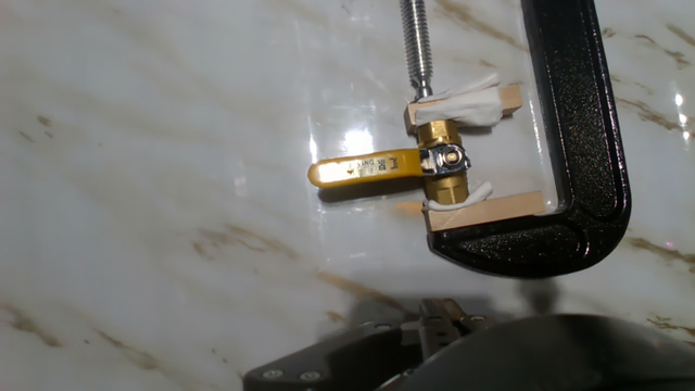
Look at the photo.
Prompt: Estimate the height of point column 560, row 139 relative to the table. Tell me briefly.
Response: Its height is 0.7 inches.

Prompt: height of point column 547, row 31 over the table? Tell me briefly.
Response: Its height is 0.6 inches.

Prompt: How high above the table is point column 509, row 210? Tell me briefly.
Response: It's 1.1 inches up.

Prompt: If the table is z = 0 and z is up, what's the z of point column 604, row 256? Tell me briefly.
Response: Its height is 0.7 inches.

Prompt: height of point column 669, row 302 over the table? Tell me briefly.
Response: It's 0.0 inches up.

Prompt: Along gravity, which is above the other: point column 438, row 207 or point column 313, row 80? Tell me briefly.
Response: Point column 438, row 207 is higher.

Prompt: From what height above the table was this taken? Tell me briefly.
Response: The camera is at 13.8 inches.

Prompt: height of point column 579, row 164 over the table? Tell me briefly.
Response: Its height is 0.8 inches.

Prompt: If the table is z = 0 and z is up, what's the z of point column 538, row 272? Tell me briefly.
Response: It's 0.7 inches up.

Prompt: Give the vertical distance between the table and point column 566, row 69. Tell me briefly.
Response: Its height is 0.7 inches.

